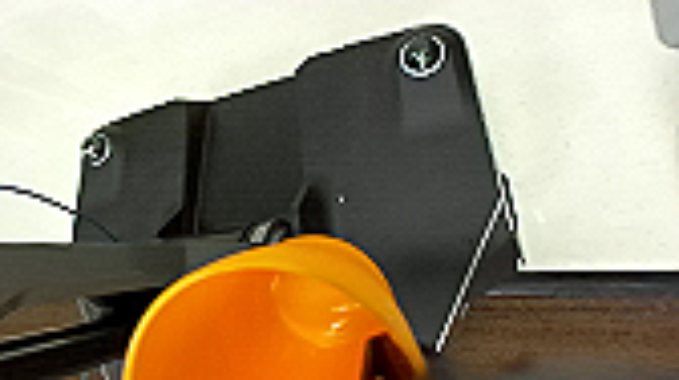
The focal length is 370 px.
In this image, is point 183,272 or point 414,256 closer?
point 183,272

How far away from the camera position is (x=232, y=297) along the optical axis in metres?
0.150

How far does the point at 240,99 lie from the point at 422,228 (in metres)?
0.370

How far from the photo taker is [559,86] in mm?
622

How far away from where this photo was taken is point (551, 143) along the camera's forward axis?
0.616 m

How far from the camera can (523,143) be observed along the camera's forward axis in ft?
2.014

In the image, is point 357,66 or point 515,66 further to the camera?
point 515,66

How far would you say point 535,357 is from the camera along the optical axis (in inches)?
23.91

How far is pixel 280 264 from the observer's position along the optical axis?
4.85 inches

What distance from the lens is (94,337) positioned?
26.1 cm

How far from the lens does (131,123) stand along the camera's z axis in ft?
2.011

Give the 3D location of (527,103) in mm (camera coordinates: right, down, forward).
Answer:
(325, -150, 628)

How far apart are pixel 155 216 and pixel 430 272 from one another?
1.321 feet

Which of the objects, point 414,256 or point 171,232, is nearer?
point 414,256

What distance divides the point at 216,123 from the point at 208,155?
2.29 inches

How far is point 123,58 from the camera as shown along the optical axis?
3.277 ft

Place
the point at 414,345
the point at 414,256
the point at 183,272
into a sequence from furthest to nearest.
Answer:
1. the point at 414,256
2. the point at 183,272
3. the point at 414,345

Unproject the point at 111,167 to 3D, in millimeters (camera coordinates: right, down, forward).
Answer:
(-374, -36, 600)

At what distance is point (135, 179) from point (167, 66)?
0.496m

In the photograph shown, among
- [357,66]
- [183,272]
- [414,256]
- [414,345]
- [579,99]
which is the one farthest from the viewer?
[579,99]

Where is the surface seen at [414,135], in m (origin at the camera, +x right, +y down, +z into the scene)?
(0.091, -0.065, 0.439)

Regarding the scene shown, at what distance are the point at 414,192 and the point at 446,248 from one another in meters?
0.073

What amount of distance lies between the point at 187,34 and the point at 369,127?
71.4 centimetres
